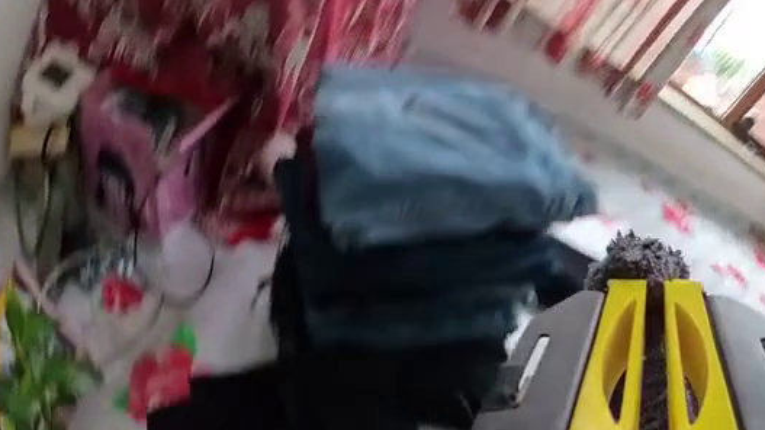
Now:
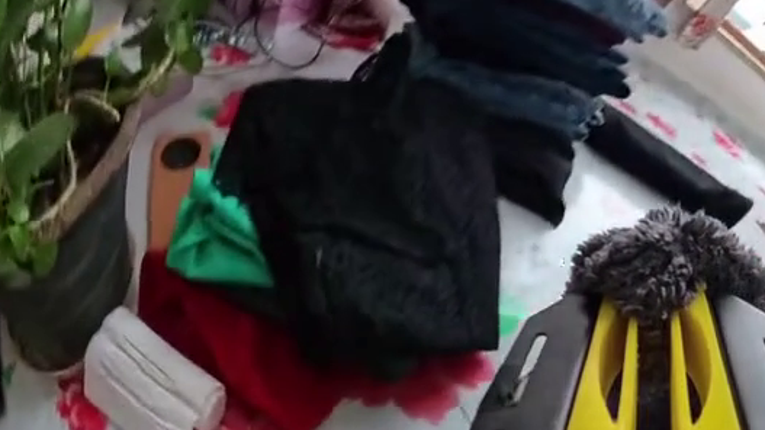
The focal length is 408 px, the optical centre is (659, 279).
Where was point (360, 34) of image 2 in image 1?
[257, 216]
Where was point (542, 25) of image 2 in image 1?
[442, 263]
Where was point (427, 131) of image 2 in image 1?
out of view
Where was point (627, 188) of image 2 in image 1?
hidden
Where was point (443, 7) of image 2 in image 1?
[318, 283]
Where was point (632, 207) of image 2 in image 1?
hidden
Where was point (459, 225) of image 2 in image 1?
out of view
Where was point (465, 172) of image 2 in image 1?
out of view
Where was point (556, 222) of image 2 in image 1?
out of view
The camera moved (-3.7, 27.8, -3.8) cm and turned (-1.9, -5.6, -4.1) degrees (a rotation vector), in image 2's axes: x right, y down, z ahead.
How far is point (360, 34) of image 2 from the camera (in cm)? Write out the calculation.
Same point in image 1: (257, 216)
Lens distortion: too large to triangulate
Depth ≈ 52.9 cm
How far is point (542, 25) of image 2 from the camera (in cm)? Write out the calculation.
Same point in image 1: (442, 263)
Lens distortion: too large to triangulate
Depth ≈ 45.2 cm
